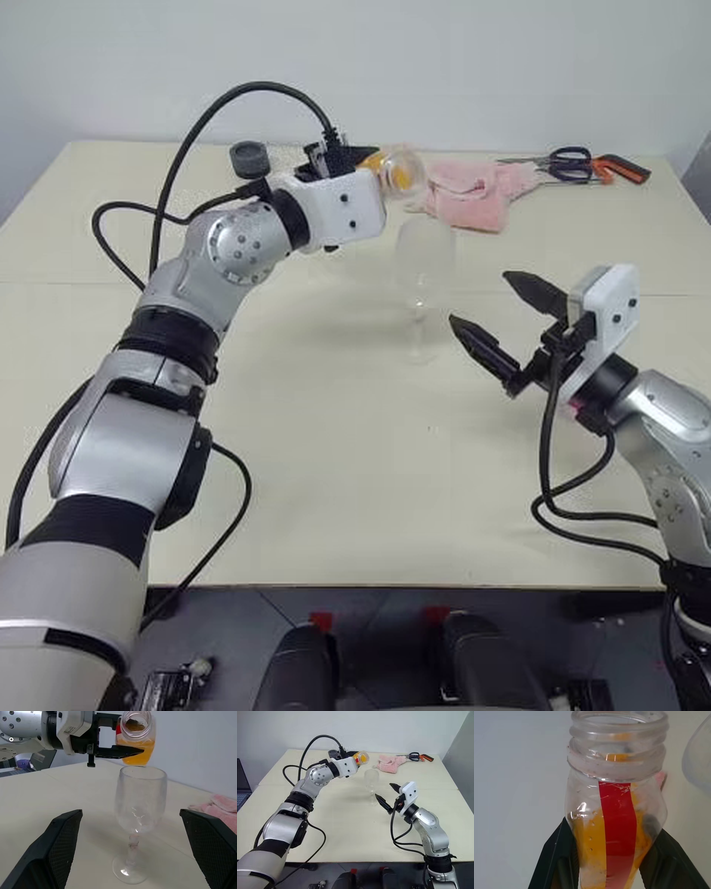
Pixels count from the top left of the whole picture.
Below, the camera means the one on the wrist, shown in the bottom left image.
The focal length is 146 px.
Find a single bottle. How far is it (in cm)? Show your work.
Pixel: (136, 737)
Edge pixels: (116, 738), (154, 738)
Span in the image = 154 - 116 = 38 px
Physical span: about 5.2 cm
Depth = focal length * physical span / span in the image = 146 * 5.2 / 38 = 20.0 cm
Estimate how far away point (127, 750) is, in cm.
19.9
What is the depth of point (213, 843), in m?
0.068
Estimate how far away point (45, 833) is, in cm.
6.6
